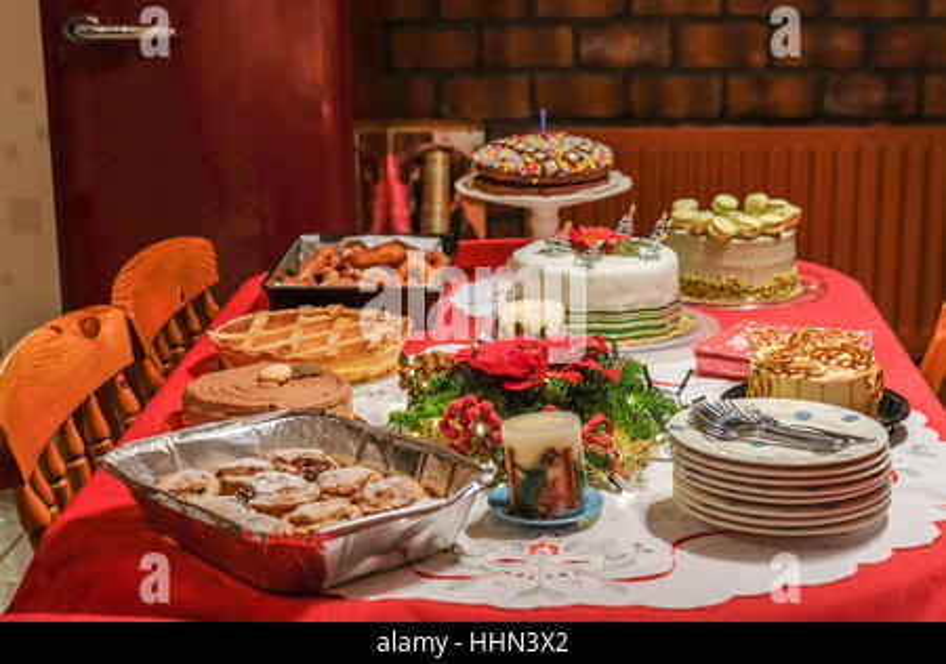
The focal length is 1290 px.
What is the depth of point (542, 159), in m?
2.46
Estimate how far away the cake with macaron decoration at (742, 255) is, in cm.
227.0
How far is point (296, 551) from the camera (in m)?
1.20
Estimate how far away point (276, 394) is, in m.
1.53
